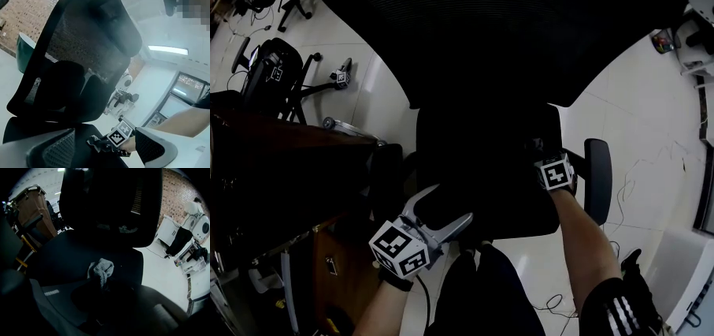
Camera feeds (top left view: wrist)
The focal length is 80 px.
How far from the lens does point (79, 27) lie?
0.264m

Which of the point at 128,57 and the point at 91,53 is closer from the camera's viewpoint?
the point at 91,53

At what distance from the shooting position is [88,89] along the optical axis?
0.379 meters

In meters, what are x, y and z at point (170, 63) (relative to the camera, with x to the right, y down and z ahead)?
(2.398, -0.827, 2.395)

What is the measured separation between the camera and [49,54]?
0.225m

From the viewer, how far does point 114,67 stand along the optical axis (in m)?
0.459

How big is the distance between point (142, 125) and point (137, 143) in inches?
111.06

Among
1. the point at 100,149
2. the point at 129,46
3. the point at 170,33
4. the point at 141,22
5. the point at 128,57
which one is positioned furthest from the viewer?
the point at 141,22

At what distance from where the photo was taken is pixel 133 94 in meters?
2.835

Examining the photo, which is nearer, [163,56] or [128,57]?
[128,57]

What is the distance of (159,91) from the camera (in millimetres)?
2280

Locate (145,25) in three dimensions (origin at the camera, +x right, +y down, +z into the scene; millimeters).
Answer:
(1153, -1733, 1900)

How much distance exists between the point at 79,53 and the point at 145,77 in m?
3.122

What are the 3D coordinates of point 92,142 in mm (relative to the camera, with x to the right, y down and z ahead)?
(-66, 302, 343)

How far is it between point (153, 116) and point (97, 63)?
2.865m

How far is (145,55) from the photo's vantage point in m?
2.966

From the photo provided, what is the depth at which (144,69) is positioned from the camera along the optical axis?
10.239 ft

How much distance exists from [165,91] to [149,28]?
199.0 centimetres

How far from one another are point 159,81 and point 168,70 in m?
0.567

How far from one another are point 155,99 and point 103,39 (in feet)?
8.574

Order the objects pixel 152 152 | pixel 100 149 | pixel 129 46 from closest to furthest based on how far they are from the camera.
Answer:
pixel 152 152 < pixel 100 149 < pixel 129 46

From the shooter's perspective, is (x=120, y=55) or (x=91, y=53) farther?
(x=120, y=55)

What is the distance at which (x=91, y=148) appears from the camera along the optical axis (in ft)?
1.060
